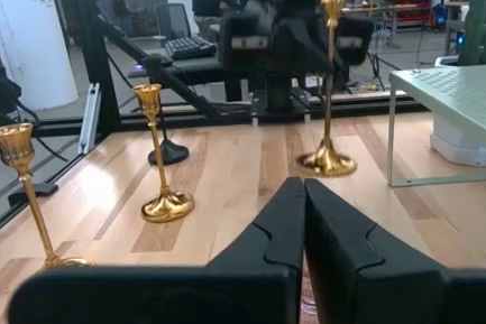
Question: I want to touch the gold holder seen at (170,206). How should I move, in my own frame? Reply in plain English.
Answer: 5.2 inches to the left, 7.5 inches down and 11.6 inches forward in the gripper frame.

